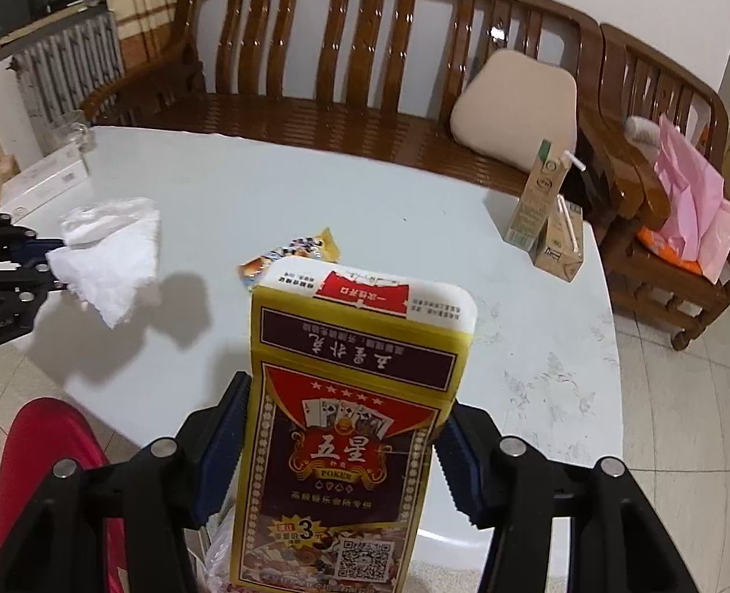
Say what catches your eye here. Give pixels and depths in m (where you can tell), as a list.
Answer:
- tissue (113, 254): 0.135 m
- snack wrapper (311, 247)

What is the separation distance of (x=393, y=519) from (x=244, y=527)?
4.6 cm

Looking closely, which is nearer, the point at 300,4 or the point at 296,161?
the point at 296,161

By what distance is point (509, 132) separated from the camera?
94.7 cm

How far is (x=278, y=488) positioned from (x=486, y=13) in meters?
1.42

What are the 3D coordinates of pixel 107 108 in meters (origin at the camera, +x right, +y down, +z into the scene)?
(-0.872, -0.649, 0.871)

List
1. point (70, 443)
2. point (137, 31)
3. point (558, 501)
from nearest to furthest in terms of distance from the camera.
point (558, 501) → point (70, 443) → point (137, 31)

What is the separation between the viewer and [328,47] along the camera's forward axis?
1.10 m

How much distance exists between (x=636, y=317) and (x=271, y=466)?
1437 millimetres

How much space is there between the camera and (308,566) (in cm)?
8.9

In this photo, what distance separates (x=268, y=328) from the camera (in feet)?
0.30

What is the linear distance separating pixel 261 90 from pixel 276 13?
1.140 feet

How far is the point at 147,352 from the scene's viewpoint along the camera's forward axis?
0.970 ft

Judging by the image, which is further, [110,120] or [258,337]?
[110,120]

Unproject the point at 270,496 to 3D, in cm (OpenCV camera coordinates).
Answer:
(-2.8, 6.1, 9.5)

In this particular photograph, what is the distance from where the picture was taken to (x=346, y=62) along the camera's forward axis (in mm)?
1132

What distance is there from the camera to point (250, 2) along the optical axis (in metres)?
1.04

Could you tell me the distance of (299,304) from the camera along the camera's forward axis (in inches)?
3.50
